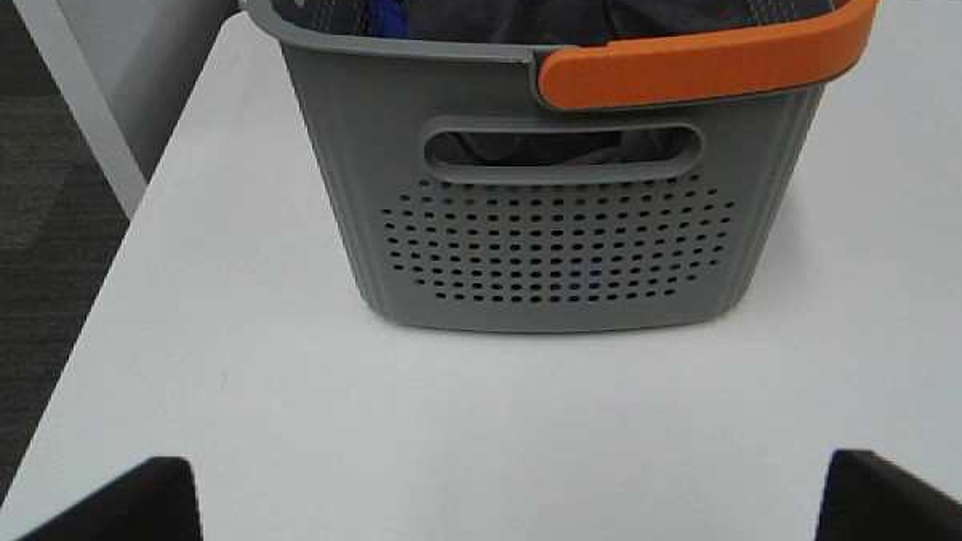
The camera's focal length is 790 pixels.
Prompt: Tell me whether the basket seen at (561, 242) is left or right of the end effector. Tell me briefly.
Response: Confirmed: right.

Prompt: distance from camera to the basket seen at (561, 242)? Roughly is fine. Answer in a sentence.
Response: It's 384 mm away.

